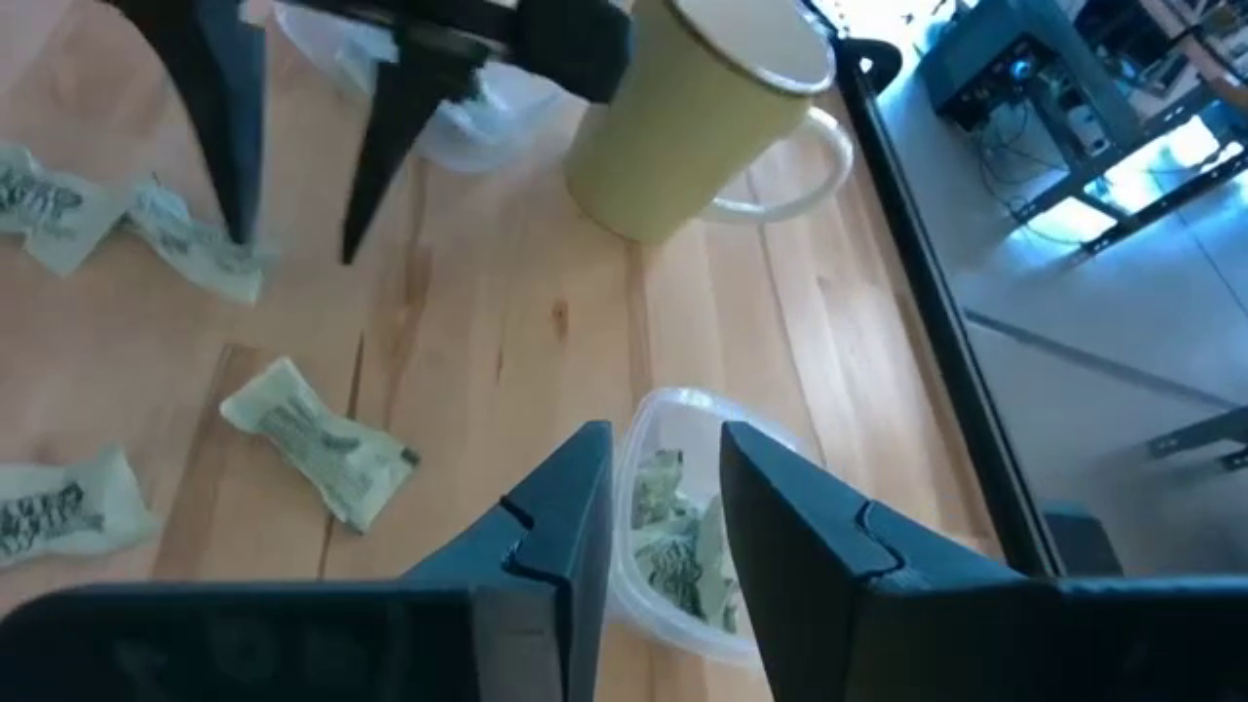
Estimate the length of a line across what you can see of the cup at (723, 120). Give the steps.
Physical size ≈ 12.1 cm
Endpoints: (582, 120), (835, 120)
Apparent size = 835 − 582 = 253 px
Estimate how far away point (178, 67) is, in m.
0.184
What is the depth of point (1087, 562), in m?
1.813
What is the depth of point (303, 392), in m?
0.213
